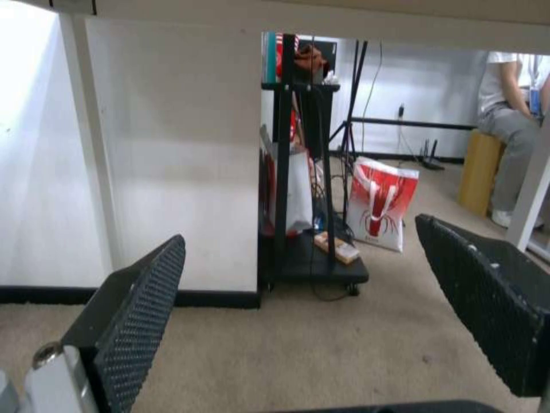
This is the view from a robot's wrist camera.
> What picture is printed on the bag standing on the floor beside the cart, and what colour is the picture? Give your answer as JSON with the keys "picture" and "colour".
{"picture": "a lobster or crayfish", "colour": "red"}
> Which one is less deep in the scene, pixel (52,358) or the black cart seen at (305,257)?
pixel (52,358)
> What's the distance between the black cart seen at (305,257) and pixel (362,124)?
about 2.09 m
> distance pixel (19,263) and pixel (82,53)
about 0.59 m
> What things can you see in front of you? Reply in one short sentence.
I can see a black wheeled cart holding various items, a red and white bag, a tripod-like stand, a white panel, and a person sitting on a wooden seat.
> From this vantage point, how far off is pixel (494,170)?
about 1.75 m
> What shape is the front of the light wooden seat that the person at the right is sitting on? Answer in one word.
Rectangular
